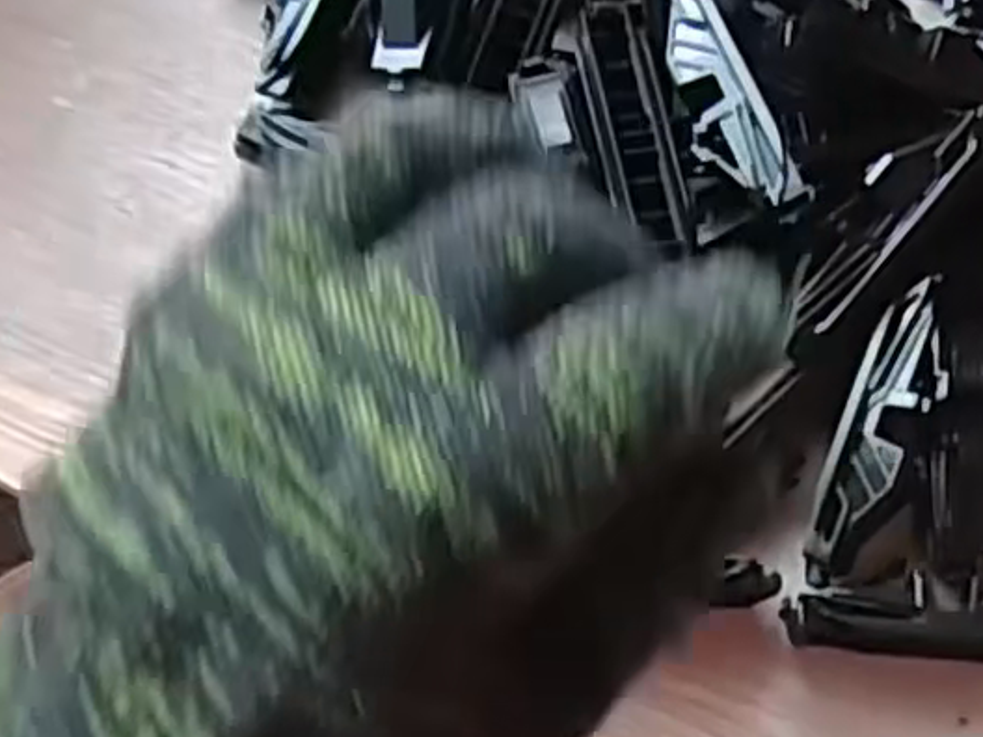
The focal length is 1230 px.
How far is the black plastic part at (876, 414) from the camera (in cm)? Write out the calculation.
Endpoints: (923, 283), (849, 584)
Actual span ≈ 7.7 cm
Span in the image = √((923 - 849)² + (584 - 283)²) = 310 px
Depth = focal length × actual span / span in the image = 1230 × 7.7 / 310 = 30.6 cm
